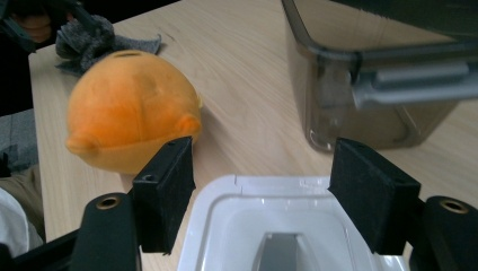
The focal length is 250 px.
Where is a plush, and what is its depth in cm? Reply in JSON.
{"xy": [134, 104], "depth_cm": 20.8}
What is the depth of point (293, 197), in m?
0.233
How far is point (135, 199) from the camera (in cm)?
6.8
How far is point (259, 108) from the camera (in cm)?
32.4
